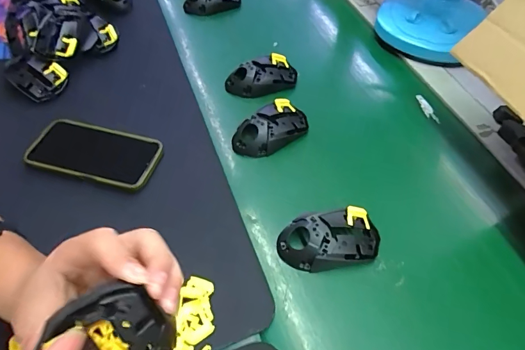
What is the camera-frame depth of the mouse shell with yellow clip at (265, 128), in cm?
53.5
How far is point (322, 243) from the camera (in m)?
0.419
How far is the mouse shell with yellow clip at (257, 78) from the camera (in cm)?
60.6
